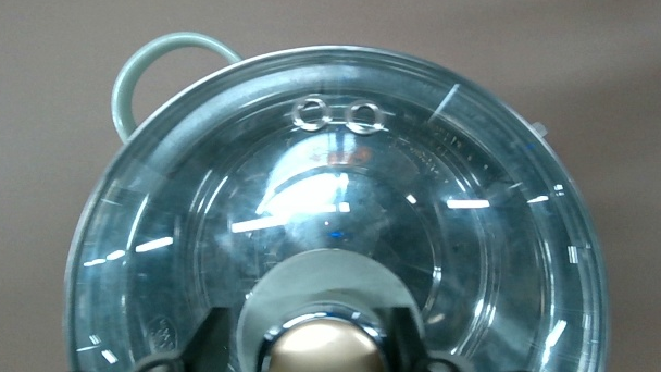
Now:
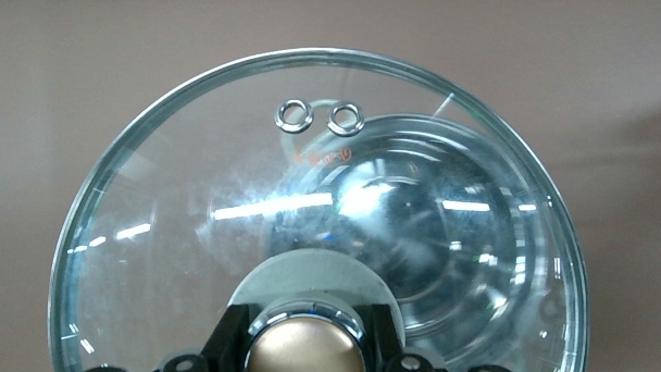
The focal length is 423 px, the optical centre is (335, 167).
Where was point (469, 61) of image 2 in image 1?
out of view
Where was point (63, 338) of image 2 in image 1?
moved
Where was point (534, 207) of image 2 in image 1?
moved
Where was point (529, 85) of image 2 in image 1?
[535, 14]
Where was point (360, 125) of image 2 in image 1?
moved
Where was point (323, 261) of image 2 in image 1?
moved
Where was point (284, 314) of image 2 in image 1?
moved
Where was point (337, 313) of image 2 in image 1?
moved
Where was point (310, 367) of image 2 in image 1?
moved
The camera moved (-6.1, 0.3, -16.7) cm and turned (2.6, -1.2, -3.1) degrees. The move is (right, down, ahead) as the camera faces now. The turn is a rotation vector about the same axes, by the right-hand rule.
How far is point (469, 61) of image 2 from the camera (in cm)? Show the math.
Same point in image 1: out of view, so can't triangulate
Depth ≈ 48.7 cm
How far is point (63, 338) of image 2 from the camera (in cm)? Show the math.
Same point in image 1: it moved, so can't triangulate
Depth ≈ 17.5 cm
